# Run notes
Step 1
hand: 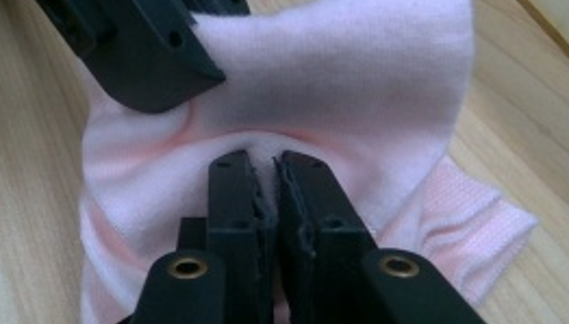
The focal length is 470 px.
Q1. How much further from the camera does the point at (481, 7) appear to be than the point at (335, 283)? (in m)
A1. 0.103 meters, approximately.

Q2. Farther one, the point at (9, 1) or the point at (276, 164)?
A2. I'd go with the point at (9, 1).

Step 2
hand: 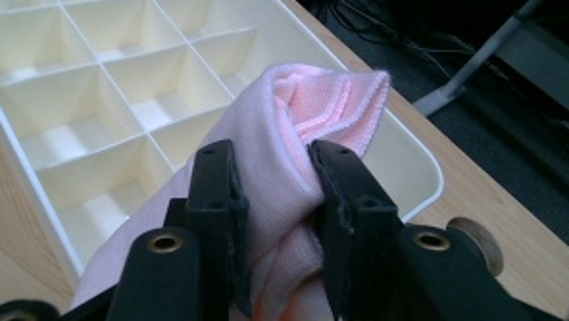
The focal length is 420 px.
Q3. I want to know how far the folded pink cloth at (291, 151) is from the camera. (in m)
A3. Maybe 0.093 meters.

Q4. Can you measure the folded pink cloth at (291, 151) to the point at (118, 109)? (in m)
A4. approx 0.178 meters

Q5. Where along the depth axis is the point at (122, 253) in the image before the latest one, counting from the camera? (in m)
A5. Depth: 0.091 meters.

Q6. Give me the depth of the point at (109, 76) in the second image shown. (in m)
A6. Somewhere near 0.231 meters.

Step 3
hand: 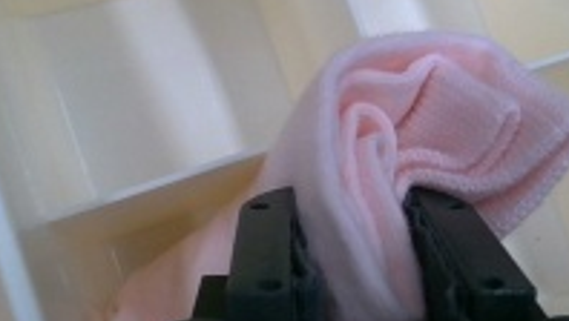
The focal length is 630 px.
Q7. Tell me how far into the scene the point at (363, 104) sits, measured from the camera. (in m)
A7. Around 0.101 meters.

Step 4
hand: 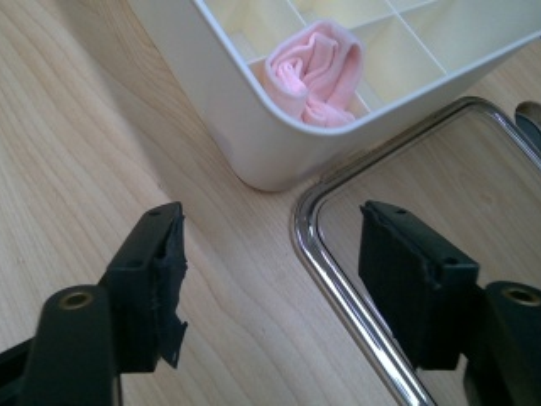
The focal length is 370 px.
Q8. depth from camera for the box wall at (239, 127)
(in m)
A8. It's roughly 0.174 meters from the lens.

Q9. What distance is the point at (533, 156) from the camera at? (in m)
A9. I'd say 0.283 meters.

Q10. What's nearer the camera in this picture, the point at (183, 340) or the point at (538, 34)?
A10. Should be the point at (183, 340).

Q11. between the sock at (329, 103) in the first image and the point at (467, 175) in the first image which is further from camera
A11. The point at (467, 175) in the first image sits farther back.

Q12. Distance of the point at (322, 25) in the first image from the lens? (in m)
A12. I'd estimate 0.074 meters.

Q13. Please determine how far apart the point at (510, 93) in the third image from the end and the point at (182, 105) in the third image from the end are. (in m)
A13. roughly 1.799 meters

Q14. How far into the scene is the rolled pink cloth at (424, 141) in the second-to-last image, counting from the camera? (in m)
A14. Maybe 0.106 meters.

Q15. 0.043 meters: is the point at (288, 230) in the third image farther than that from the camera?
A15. yes

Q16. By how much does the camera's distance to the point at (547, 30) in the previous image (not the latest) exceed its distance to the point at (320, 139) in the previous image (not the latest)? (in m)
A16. By about 0.071 meters.

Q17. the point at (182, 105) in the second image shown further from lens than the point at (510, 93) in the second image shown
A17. no

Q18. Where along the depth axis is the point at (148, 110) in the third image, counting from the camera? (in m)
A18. That's 0.157 meters.

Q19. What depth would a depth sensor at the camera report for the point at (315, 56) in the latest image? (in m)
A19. I'd estimate 0.196 meters.

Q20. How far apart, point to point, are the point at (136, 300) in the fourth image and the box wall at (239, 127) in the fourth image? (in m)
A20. Best guess: 0.119 meters.

